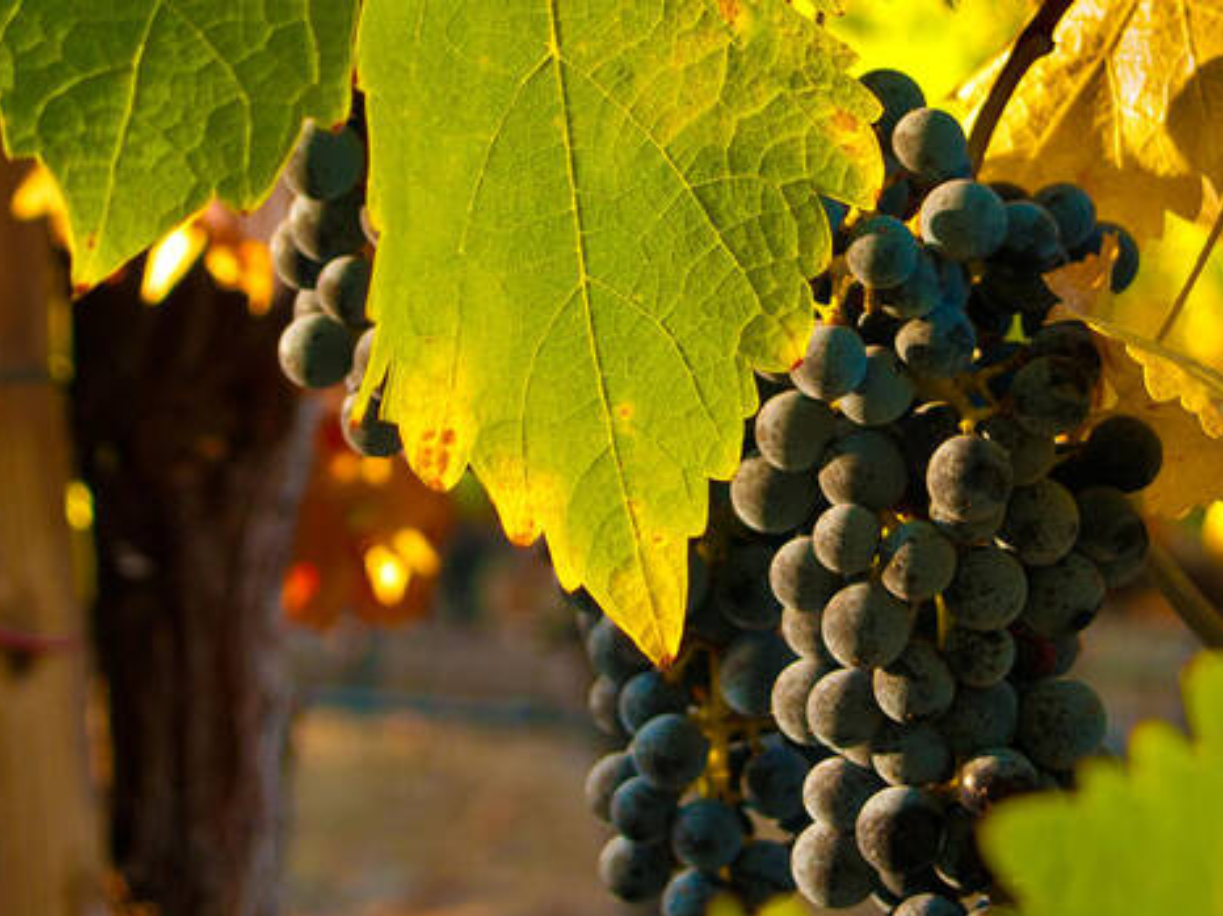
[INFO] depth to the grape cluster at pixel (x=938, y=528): 39 centimeters.
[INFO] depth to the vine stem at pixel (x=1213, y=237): 41 centimeters.
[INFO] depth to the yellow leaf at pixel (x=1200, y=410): 37 centimeters.
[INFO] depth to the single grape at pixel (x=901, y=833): 39 centimeters.
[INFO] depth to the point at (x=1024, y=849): 27 centimeters.
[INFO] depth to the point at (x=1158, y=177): 44 centimeters.
